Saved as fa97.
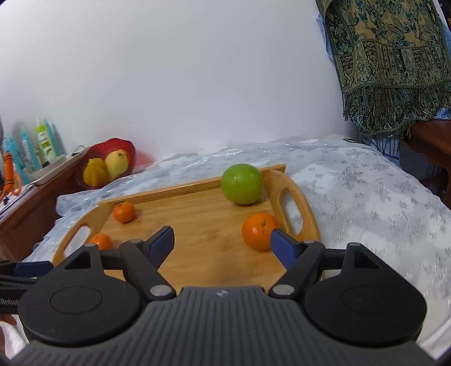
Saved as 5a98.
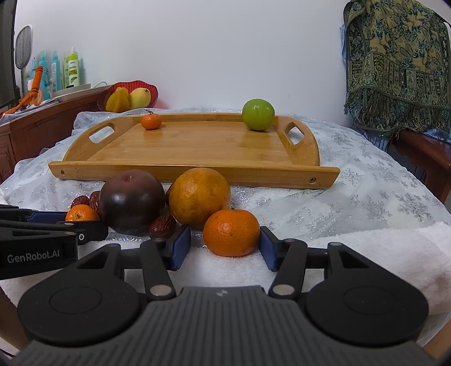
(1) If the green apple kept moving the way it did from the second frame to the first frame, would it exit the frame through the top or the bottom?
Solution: the bottom
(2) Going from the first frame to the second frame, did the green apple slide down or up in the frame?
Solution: up
